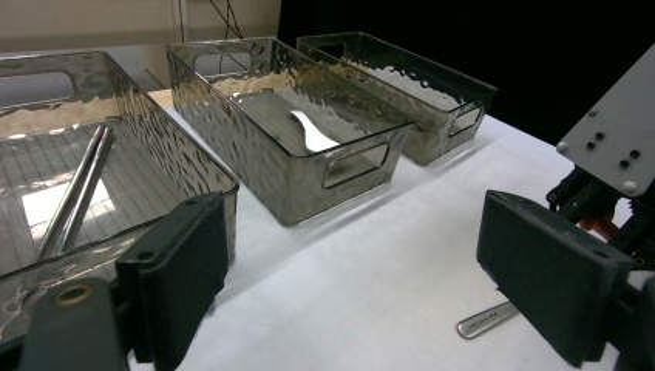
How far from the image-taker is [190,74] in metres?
0.347

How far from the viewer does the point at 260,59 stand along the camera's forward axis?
47.5cm

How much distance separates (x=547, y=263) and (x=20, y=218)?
0.338 meters

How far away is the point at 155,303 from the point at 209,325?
6.90 inches

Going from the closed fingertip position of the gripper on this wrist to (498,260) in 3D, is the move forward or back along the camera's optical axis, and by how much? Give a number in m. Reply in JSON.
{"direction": "back", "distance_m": 0.025}

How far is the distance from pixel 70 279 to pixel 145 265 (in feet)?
0.465

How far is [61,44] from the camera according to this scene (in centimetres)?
112.3

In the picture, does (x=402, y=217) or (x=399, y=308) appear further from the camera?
(x=402, y=217)

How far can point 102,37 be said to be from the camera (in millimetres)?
1169

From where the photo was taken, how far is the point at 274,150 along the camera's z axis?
26.6 cm

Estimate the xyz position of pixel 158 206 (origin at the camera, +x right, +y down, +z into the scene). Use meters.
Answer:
(-0.146, 0.018, 0.289)

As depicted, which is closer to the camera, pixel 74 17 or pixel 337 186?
pixel 337 186

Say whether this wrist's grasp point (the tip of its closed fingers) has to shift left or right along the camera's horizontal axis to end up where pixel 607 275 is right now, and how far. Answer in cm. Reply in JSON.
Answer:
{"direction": "right", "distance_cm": 4.2}

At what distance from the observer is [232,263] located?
0.851ft

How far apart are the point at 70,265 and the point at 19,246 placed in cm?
12.4

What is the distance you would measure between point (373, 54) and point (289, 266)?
0.448 meters

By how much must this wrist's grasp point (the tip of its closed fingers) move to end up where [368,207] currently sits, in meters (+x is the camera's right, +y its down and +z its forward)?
(0.032, 0.015, 0.225)

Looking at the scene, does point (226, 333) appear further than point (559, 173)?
No

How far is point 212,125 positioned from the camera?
34.9 centimetres

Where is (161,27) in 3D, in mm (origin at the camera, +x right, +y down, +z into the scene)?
(-628, -600, 1258)

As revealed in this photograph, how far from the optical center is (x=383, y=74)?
22.91 inches

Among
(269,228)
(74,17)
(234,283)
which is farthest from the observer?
(74,17)

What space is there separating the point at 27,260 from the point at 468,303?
32.7 centimetres

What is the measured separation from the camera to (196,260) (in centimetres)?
7.8

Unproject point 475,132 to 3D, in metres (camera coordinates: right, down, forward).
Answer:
(0.214, -0.078, 0.484)

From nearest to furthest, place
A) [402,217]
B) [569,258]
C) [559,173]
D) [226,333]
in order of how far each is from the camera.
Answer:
[569,258], [226,333], [402,217], [559,173]

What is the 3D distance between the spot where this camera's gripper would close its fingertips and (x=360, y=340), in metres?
0.152
